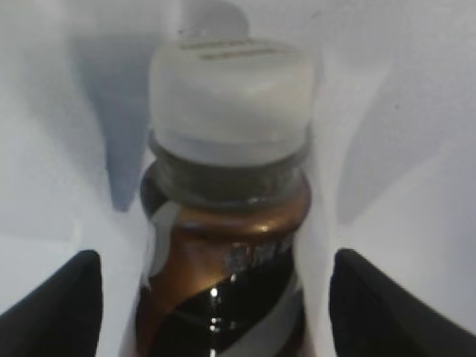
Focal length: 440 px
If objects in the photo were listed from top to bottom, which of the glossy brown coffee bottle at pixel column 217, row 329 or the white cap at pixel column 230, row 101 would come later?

the glossy brown coffee bottle

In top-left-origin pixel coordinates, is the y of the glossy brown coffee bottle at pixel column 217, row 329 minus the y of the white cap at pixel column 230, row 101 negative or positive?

positive

